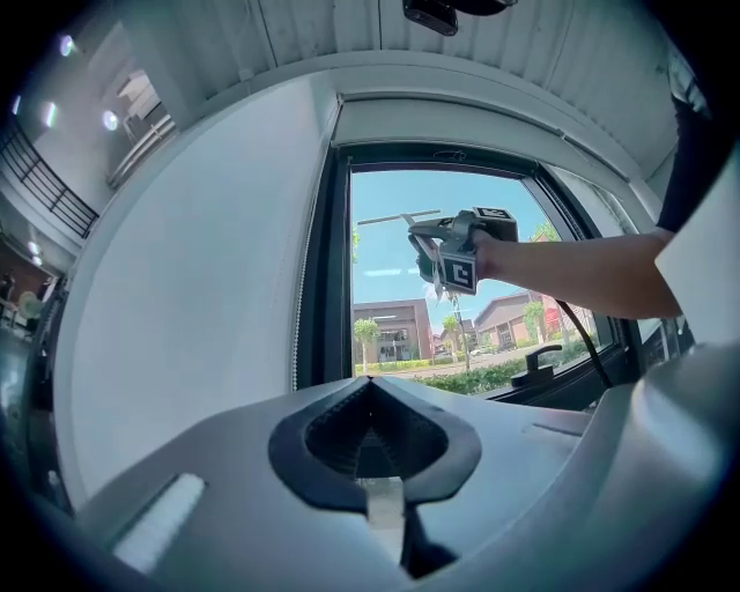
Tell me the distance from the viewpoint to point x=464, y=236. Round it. About 9 inches
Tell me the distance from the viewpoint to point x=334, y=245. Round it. About 13 inches
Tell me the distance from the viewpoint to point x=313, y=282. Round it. About 11 inches
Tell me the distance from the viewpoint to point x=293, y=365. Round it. About 9 inches
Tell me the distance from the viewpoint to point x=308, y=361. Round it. About 9 inches
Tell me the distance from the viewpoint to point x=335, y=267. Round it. About 13 inches
